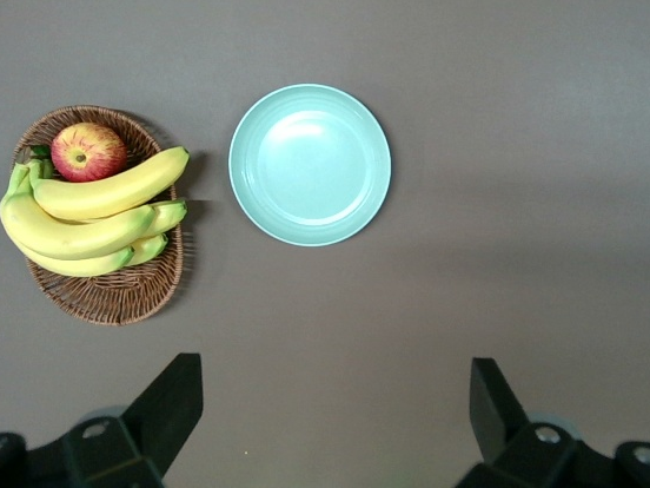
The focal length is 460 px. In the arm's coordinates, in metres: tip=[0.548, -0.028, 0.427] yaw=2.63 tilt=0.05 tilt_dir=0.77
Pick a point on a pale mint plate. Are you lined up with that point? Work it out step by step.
Pale mint plate: pixel (309, 151)
Where the gripper would land: (362, 215)
Offset right in the picture ≈ -0.066 m
Offset up in the picture ≈ 0.081 m
Picture right, in the arm's axes = (cos(yaw), sin(yaw)) = (cos(2.63), sin(2.63)) = (-0.872, 0.490)
Picture up, in the arm's axes = (-sin(yaw), cos(yaw)) = (-0.490, -0.872)
Move = offset right × picture right + offset up × picture up = -0.066 × (-0.872, 0.490) + 0.081 × (-0.490, -0.872) = (0.018, -0.103) m
Target = tip + move = (0.548, -0.028) + (0.018, -0.103) = (0.566, -0.131) m
Length of the move = √(0.018² + (-0.103)²) = 0.105 m
Lined up (within 0.02 m)? 0.105 ≥ 0.02, so no
